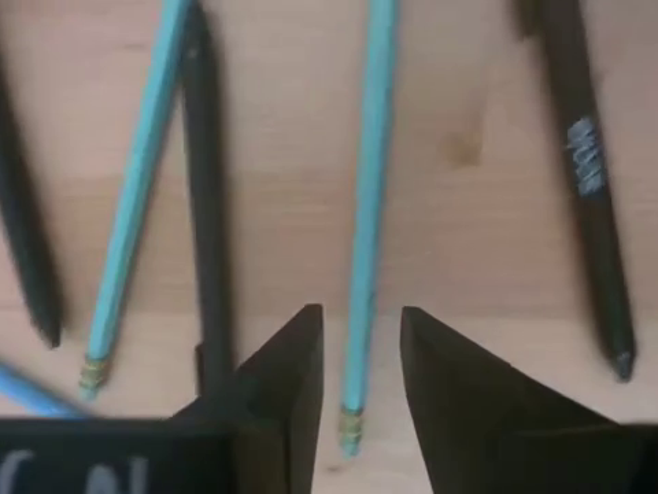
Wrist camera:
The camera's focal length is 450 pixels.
- the black stick at (553, 19) depth: 10 centimeters
- the light blue stick at (50, 404) depth: 17 centimeters
- the light blue pencil at (156, 104) depth: 13 centimeters
- the black stick at (553, 19) left-right offset: 4 centimeters right
- the light blue pencil at (156, 104) lateral offset: 6 centimeters left
- required lateral move for the light blue stick at (50, 404): left
- EE vertical move in image to aim at the light blue pencil at (156, 104): up
